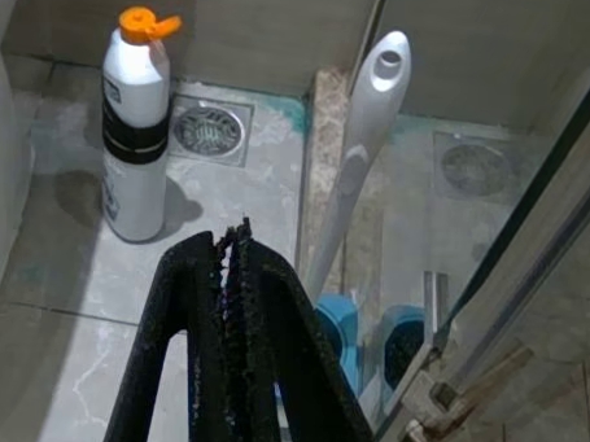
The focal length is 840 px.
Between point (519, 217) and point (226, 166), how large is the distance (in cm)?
63.8

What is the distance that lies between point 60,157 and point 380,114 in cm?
58.6

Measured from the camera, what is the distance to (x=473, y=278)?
0.429 m

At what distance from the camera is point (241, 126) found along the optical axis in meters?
1.040

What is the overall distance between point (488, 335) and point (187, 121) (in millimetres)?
672

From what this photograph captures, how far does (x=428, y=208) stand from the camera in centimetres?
55.1

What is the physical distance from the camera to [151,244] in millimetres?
906

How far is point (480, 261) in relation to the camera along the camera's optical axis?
0.422 meters

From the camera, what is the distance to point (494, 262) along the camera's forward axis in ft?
1.342

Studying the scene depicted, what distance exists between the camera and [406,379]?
0.506 meters

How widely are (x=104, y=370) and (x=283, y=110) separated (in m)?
0.425

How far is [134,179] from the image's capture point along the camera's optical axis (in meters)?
0.821

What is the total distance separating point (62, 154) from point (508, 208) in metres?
0.652

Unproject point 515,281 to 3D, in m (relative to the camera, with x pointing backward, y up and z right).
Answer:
(-0.389, -0.028, 0.094)

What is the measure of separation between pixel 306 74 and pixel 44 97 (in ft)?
1.062

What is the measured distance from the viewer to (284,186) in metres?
0.997

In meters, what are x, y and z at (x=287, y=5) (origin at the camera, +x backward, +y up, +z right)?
(-0.988, 0.242, -0.016)

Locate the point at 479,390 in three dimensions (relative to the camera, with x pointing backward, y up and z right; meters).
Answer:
(-0.456, -0.090, 0.094)
